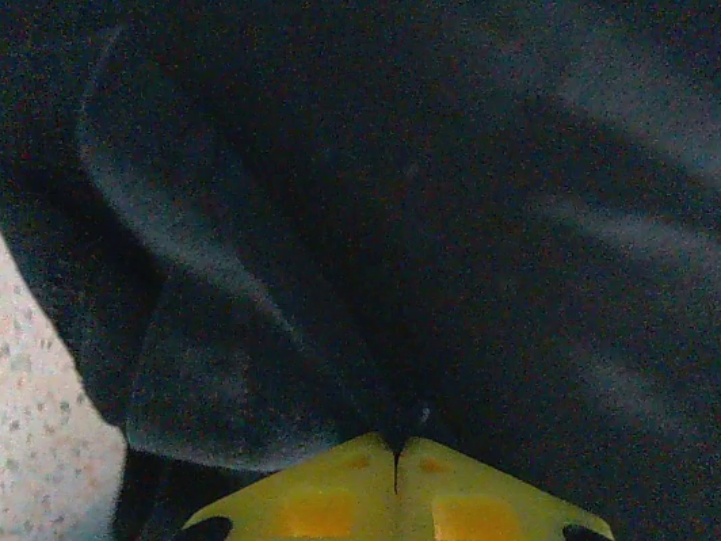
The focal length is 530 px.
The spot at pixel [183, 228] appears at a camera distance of 136 mm.
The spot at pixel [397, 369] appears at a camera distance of 146 mm.
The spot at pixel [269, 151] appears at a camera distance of 144 mm.
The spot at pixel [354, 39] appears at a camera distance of 143 mm.
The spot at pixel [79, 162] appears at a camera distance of 135 mm.
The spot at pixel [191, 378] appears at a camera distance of 139 mm.
